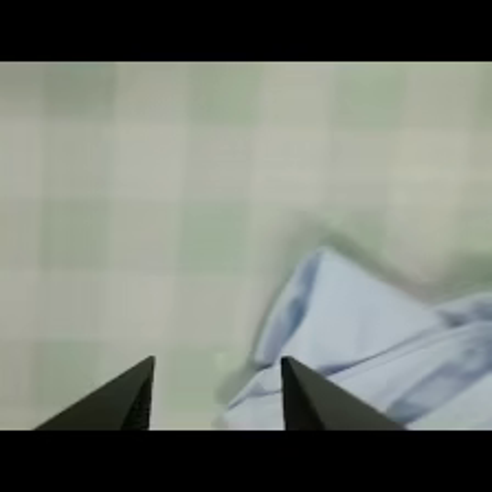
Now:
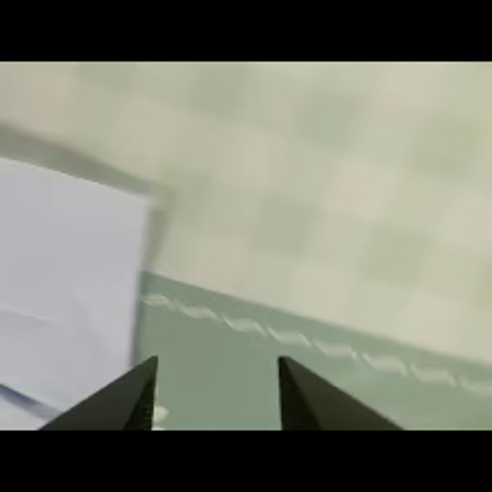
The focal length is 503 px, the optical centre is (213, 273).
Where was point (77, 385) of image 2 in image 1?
out of view
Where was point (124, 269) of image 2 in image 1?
out of view
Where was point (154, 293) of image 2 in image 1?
out of view
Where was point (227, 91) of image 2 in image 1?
out of view
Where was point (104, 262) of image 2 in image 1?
out of view
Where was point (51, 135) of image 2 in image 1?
out of view
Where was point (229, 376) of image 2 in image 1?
out of view
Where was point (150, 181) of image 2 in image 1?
out of view
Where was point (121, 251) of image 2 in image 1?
out of view
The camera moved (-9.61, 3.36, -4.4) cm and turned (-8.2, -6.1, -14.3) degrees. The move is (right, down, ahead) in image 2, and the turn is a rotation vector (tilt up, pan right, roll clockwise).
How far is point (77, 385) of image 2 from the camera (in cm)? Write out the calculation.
Same point in image 1: out of view, so can't triangulate
Depth by eye ≈ 40.1 cm
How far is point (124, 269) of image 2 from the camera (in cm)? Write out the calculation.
Same point in image 1: out of view, so can't triangulate
Depth by eye ≈ 37.6 cm
